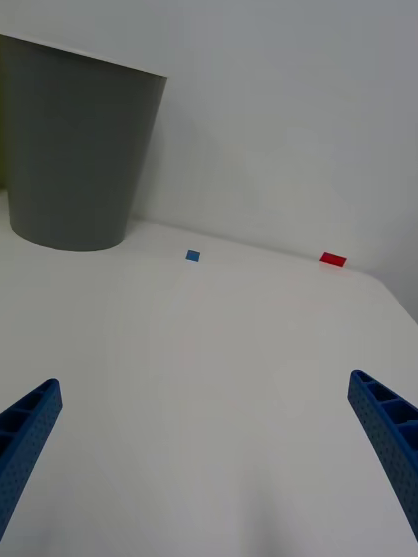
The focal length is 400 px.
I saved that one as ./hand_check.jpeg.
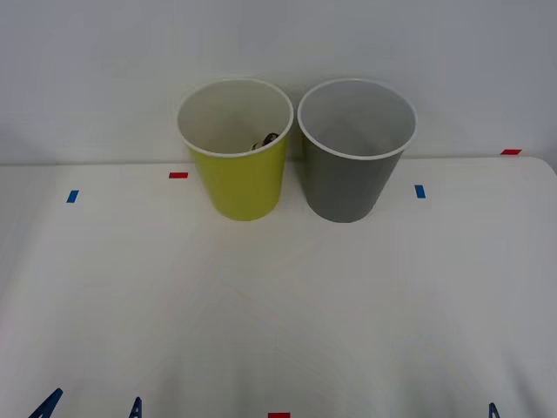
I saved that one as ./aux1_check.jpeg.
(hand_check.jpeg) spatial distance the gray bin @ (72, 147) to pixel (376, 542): 46 centimeters
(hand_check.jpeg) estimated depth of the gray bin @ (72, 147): 45 centimeters
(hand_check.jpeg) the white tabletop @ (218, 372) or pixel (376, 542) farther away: The white tabletop @ (218, 372)
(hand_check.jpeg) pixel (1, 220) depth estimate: 55 centimeters
